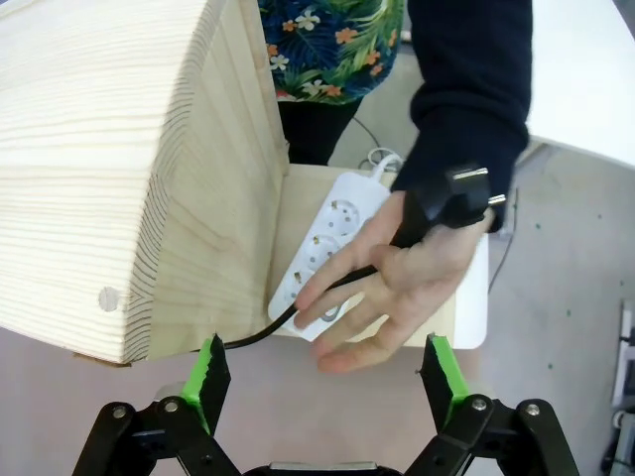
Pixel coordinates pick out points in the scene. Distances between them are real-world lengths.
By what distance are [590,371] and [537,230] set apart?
714 millimetres

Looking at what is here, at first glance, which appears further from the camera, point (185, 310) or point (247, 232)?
point (247, 232)

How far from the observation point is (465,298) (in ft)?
1.250

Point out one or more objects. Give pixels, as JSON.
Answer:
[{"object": "chunky plug", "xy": [451, 198]}, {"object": "power strip", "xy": [323, 253]}]

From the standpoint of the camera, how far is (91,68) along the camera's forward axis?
11.7 cm

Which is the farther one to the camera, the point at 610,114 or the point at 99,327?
the point at 610,114

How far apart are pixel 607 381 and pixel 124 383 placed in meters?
1.875

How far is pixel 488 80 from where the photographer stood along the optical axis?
229 mm

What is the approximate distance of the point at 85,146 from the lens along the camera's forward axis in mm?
110

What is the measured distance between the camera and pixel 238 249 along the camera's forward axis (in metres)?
0.247

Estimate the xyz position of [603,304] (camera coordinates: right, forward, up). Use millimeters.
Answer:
(1339, 1287, -272)

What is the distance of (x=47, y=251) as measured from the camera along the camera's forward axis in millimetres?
103

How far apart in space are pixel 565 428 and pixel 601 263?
2.588 ft

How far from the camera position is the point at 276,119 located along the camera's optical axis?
0.320 m

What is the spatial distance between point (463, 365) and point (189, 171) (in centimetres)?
41.0

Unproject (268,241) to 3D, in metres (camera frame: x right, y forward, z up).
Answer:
(-0.051, 0.368, 0.006)

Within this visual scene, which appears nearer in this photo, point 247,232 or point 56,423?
point 247,232

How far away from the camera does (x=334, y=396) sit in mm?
411
